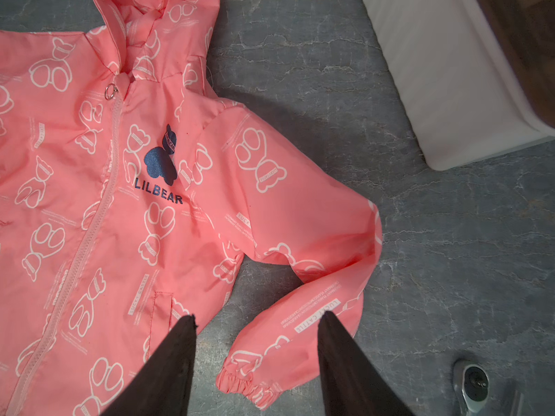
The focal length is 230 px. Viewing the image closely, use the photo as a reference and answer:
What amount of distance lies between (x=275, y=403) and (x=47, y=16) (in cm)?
60.3

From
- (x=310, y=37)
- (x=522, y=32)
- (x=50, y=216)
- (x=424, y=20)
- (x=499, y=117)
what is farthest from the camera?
(x=310, y=37)

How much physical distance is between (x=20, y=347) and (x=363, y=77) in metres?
0.533

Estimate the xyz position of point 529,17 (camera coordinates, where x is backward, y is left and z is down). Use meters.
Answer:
(-0.170, -0.164, -0.117)

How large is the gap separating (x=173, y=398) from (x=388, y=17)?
387mm

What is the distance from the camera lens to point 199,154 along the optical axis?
227 mm

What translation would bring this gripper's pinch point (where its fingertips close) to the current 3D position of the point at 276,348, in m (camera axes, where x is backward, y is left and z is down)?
(-0.106, -0.008, 0.062)

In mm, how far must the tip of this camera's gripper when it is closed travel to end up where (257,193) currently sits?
130

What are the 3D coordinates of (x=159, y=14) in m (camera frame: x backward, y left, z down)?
(-0.304, 0.165, -0.251)

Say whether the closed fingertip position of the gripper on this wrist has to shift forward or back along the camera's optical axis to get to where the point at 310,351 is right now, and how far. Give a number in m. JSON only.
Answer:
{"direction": "forward", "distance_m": 0.111}

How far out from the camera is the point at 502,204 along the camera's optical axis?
309mm

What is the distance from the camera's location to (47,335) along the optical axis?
0.251 meters

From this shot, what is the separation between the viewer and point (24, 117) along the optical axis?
0.268 metres

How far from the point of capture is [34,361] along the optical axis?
9.76 inches

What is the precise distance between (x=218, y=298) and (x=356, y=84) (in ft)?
1.024

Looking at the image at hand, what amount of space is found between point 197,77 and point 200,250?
194 mm

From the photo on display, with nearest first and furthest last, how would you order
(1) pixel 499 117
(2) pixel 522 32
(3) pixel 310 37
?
(2) pixel 522 32, (1) pixel 499 117, (3) pixel 310 37

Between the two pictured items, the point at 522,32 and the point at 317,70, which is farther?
the point at 317,70

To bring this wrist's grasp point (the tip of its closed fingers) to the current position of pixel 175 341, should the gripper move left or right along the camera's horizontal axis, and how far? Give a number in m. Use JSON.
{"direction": "left", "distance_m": 0.025}

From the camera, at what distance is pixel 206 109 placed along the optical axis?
0.238 metres

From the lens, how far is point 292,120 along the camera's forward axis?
314 mm

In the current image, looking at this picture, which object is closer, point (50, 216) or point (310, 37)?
point (50, 216)

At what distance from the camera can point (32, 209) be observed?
273 mm

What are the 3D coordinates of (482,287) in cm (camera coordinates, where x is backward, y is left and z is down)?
(-29.3, -23.2, 8.5)

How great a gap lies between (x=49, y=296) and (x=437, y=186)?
0.490m

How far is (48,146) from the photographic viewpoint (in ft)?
0.929

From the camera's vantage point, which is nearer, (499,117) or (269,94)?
(499,117)
